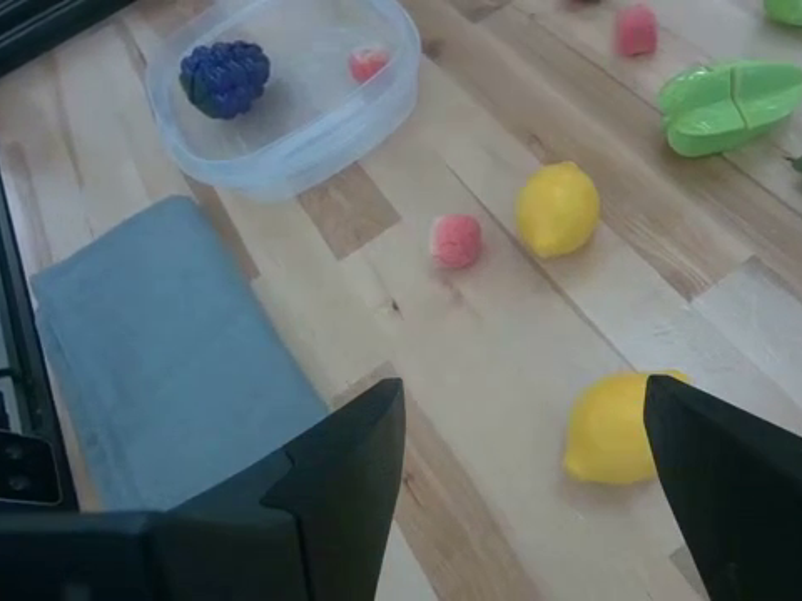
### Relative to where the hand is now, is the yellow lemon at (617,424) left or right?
right

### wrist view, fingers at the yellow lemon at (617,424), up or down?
down

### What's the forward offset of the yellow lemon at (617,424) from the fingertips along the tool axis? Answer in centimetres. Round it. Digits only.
9

